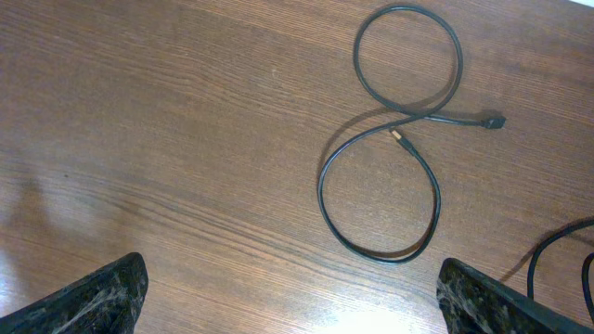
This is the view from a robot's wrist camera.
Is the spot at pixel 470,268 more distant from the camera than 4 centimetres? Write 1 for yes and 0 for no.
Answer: 1
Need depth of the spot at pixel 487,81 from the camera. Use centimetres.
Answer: 37.9 centimetres
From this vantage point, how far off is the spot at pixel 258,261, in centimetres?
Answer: 37.0 centimetres
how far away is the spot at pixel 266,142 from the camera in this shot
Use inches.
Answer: 14.7 inches
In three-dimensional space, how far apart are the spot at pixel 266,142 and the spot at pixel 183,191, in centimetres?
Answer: 12.0 centimetres
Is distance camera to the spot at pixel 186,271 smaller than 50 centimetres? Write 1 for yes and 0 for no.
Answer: 1
